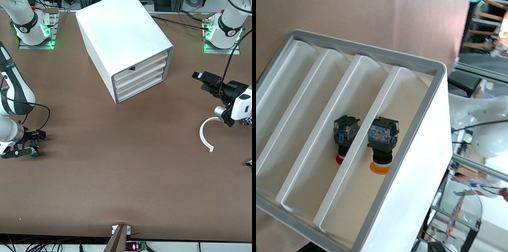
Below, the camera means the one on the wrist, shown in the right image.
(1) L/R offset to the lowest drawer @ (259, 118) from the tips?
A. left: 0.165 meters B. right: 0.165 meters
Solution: A
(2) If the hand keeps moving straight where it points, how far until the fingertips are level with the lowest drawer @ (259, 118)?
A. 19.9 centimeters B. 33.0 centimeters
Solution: B
